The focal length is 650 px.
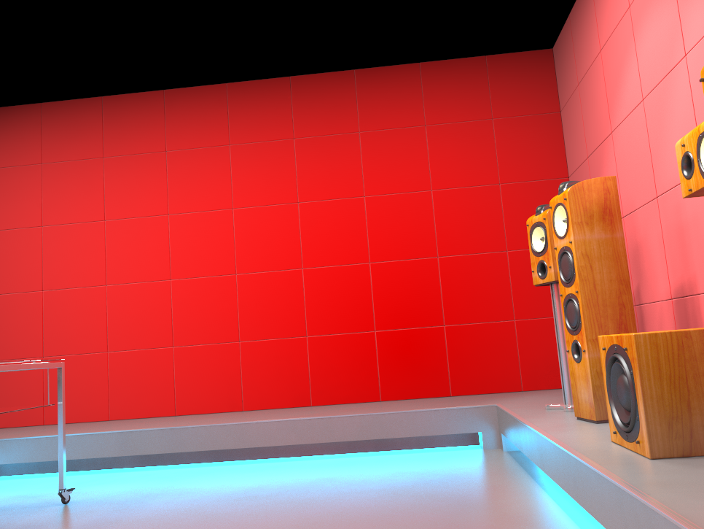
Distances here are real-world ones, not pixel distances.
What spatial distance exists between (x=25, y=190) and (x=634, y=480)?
4.85 metres

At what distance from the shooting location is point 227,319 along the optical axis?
15.7 feet

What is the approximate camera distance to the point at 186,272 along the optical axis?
191 inches

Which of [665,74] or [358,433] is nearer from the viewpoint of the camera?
[665,74]

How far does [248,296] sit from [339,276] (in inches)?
27.0

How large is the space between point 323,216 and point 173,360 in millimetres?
1541

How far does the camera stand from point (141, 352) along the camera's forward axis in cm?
481

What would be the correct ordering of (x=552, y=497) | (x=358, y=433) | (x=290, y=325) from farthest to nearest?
(x=290, y=325)
(x=358, y=433)
(x=552, y=497)

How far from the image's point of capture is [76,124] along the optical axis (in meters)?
5.08

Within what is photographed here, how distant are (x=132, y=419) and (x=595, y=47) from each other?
13.2 ft

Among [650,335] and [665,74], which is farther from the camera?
[665,74]

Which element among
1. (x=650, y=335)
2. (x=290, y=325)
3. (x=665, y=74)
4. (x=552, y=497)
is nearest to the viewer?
(x=650, y=335)

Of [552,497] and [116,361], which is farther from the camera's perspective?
[116,361]

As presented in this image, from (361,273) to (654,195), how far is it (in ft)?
7.05

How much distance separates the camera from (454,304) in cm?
466

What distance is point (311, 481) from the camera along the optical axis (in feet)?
10.5

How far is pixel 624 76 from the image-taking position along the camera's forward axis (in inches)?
136

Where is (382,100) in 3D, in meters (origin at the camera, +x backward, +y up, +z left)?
(-4.89, 1.24, -0.23)

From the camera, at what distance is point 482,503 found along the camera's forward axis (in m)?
2.52

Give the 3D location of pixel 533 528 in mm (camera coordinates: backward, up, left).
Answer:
(-2134, -869, -599)

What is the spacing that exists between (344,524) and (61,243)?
11.7 feet

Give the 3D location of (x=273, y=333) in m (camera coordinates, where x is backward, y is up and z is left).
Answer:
(-4.74, -0.51, 0.57)

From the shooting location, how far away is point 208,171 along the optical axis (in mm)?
4938
